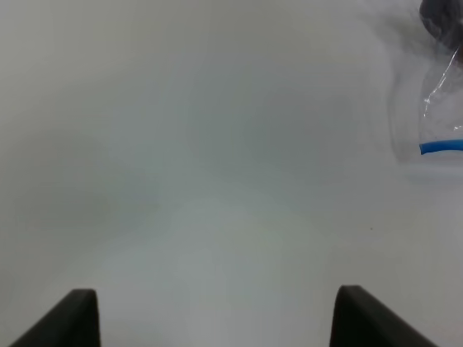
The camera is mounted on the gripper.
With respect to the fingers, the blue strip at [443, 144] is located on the right.
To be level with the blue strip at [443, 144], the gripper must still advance 34 centimetres.
